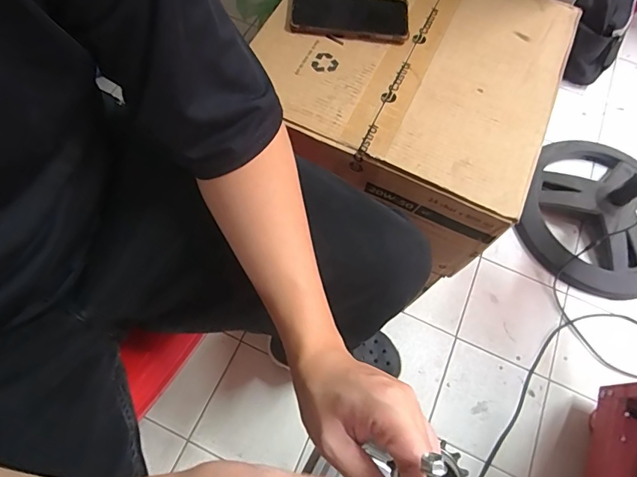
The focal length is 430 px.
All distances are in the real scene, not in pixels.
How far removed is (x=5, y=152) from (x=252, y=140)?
0.16 m

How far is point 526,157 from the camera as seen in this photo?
21.05 inches

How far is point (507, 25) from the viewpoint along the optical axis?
63.5 centimetres

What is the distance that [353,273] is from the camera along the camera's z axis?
40.5cm

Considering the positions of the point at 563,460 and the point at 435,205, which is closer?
the point at 435,205

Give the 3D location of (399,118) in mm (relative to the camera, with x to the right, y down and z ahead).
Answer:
(102, -152, 538)

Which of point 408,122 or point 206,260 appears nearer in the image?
point 206,260

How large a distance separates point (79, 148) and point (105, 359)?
0.633 feet

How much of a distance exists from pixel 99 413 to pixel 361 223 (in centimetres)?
28.0

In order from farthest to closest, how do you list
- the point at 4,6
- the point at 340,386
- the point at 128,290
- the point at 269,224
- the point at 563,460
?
the point at 563,460
the point at 128,290
the point at 269,224
the point at 340,386
the point at 4,6

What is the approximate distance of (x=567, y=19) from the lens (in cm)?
65.0

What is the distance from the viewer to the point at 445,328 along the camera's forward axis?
0.93 m

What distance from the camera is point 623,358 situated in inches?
37.17

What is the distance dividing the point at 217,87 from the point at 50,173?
129 mm

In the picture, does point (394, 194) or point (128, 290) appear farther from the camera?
point (394, 194)

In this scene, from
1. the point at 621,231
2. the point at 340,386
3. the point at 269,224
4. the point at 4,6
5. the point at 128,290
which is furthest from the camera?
the point at 621,231

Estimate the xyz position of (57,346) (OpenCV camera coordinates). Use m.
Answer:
(-0.210, 0.087, 0.343)

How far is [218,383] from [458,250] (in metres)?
0.55

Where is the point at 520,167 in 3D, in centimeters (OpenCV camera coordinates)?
(24.8, -8.8, 52.9)

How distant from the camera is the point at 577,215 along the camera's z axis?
101.7 centimetres

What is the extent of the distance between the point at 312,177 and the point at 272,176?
98 mm

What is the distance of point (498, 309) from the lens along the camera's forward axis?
95.4 centimetres

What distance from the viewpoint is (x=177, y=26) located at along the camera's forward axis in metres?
0.26
